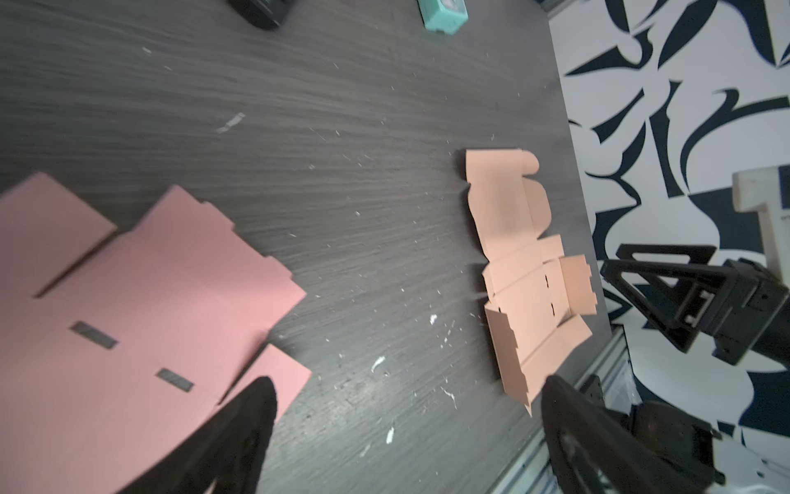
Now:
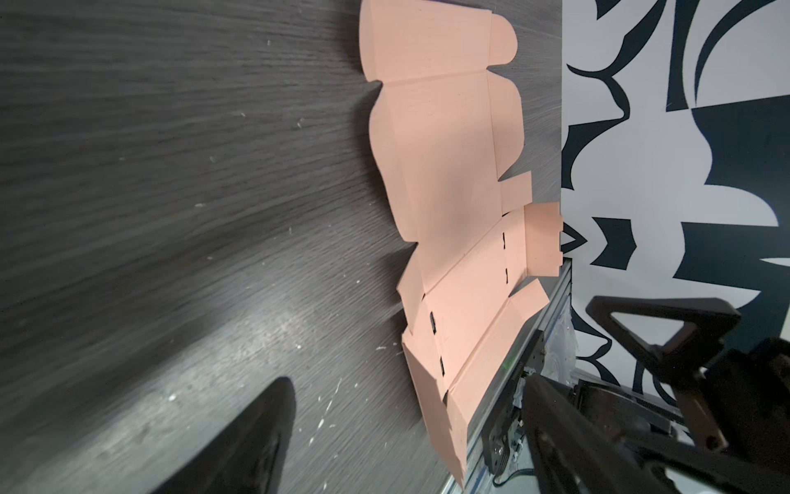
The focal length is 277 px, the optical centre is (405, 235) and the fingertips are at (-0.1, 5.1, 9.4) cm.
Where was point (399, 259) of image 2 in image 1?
[480, 267]
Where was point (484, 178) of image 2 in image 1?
[525, 235]
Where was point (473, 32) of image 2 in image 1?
[513, 160]
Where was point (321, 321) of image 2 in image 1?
[445, 285]
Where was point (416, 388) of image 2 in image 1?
[494, 345]
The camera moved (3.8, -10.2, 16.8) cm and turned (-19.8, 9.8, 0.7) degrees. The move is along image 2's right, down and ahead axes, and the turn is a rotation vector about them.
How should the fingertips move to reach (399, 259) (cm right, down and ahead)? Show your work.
Match in image 1: (480, 267)
Lens distortion: small
Corrected for the turn = (480, 267) rotated by (19.8, -9.8, -0.7) degrees = (431, 170)
Disparity in y = 170 - 259 = -89 px
Pixels from centre = 170 - 235 = -65 px
Depth = (focal length · move down - pixels from centre · move ahead) / disparity = (277 · (-10.2) - (-65) · 16.8) / (-89) = (-2825.4 - (-1092)) / (-89) = -1733.4 / (-89) = 19.5 cm
Right of the camera = (x - centre x) · depth / focal length = (399 - 405) · 19.5 / 277 = -0.4 cm
Down from the camera = (y - centre y) · depth / focal length = (259 - 235) · 19.5 / 277 = 1.7 cm
Offset = (right, down, depth) - fingertips = (-0.4, 1.7, 19.5) - (-0.1, 5.1, 9.4) = (-0.3, -3.4, 10.1) cm
Between the fingers? no
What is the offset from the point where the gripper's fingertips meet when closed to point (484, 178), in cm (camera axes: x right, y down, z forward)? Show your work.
Match in image 1: (525, 235)
Lens distortion: small, but non-square pixels can throw off triangulation
Depth ≈ 26.9 cm
Right of the camera ≈ 7.7 cm
Down from the camera ≈ -5.1 cm
Offset = (right, down, depth) - fingertips = (7.7, -5.1, 26.9) - (-0.1, 5.1, 9.4) = (7.8, -10.2, 17.5) cm
Between the fingers? no
